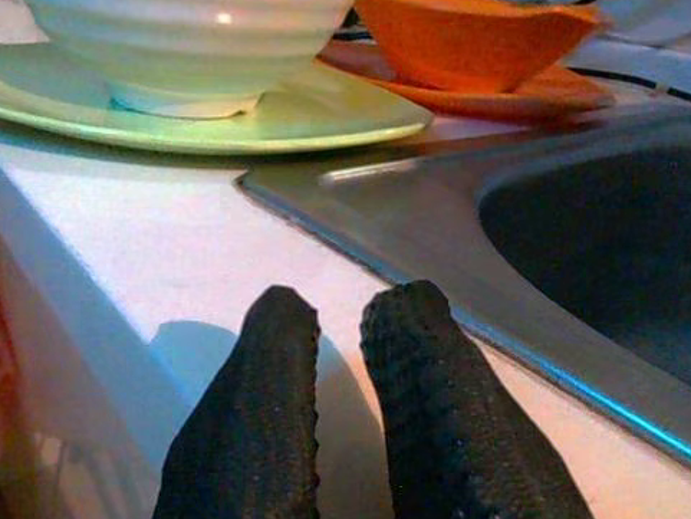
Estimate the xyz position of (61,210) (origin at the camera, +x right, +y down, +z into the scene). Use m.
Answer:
(-0.085, -0.015, 0.167)

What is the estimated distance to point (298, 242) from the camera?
17.0cm

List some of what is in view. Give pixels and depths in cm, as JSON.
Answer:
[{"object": "orange bowl", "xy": [476, 33], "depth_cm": 32.0}]

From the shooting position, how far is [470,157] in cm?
26.0

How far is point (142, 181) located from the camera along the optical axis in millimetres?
191

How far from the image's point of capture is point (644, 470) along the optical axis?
10.4cm

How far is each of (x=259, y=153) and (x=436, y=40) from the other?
171 mm

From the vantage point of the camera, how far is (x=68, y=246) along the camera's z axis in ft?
0.494

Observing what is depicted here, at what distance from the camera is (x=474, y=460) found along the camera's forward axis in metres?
0.063

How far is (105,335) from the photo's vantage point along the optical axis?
0.137 meters

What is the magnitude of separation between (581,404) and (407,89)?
9.70 inches

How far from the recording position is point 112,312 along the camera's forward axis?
0.132 meters

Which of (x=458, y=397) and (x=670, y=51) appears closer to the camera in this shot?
(x=458, y=397)

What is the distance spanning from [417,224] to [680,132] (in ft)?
0.878

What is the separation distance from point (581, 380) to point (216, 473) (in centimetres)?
8.8

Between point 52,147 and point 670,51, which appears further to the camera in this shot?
point 670,51

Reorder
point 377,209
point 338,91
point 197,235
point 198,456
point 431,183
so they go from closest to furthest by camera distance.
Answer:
1. point 198,456
2. point 197,235
3. point 377,209
4. point 431,183
5. point 338,91

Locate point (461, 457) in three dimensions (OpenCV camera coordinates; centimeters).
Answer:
(1.3, 2.2, 6.4)
